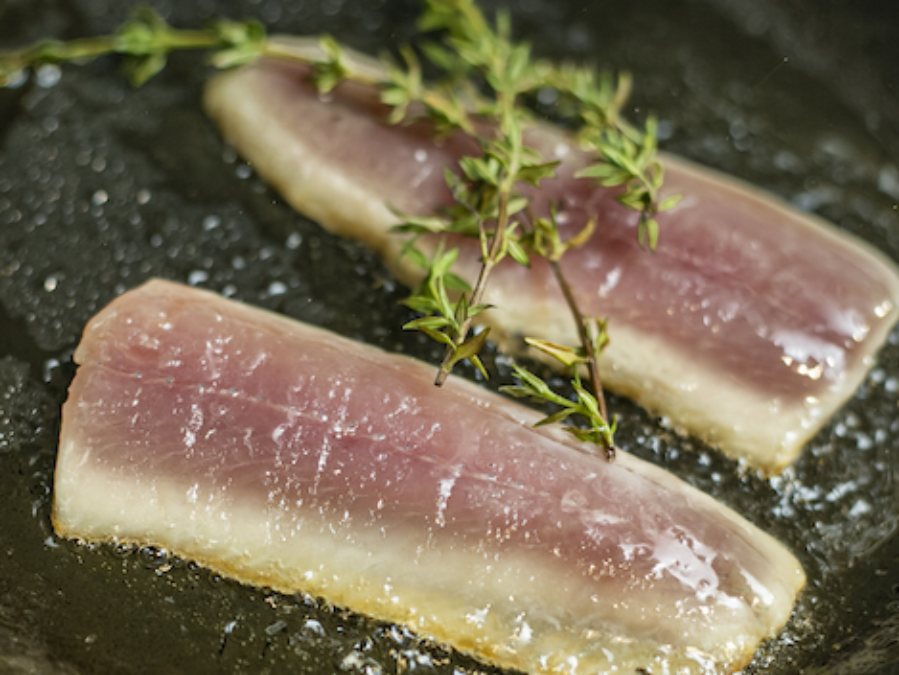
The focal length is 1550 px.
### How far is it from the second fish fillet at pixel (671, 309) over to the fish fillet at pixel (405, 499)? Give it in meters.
0.06 meters

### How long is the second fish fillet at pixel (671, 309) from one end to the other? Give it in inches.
5 inches

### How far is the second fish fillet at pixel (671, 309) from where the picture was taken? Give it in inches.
10 inches

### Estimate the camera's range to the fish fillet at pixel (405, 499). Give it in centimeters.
23 centimeters

